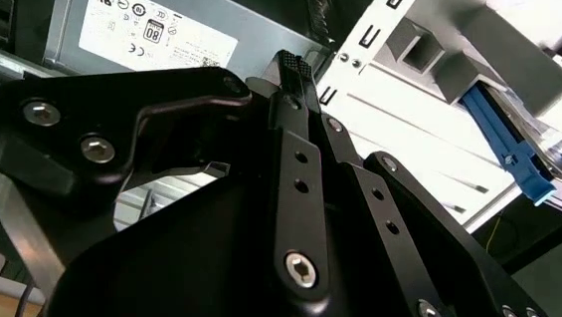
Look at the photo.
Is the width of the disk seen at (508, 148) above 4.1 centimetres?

no

